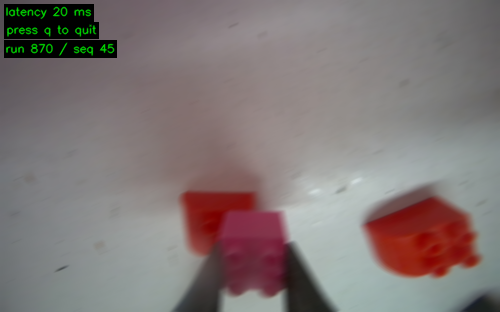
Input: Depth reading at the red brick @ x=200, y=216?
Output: roughly 10.4 centimetres
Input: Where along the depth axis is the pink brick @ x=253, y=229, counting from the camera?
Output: roughly 8.3 centimetres
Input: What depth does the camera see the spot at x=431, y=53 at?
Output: roughly 8.9 centimetres
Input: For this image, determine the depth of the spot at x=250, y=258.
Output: roughly 8.0 centimetres
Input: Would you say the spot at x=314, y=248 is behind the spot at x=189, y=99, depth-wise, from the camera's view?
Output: yes
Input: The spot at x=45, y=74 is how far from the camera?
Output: roughly 9.9 centimetres
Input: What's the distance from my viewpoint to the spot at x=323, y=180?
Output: roughly 11.1 centimetres
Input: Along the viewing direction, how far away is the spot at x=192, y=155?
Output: roughly 11.0 centimetres
